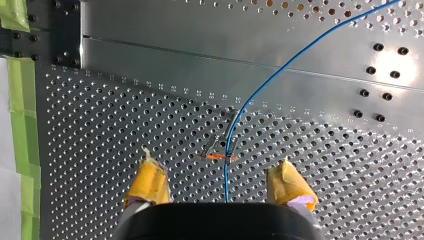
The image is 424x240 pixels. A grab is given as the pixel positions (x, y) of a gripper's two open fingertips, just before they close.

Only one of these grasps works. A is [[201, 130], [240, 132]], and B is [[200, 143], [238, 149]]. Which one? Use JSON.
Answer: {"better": "B", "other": "blocked"}

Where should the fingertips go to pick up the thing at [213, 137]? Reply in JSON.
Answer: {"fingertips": [[194, 145], [246, 155]]}

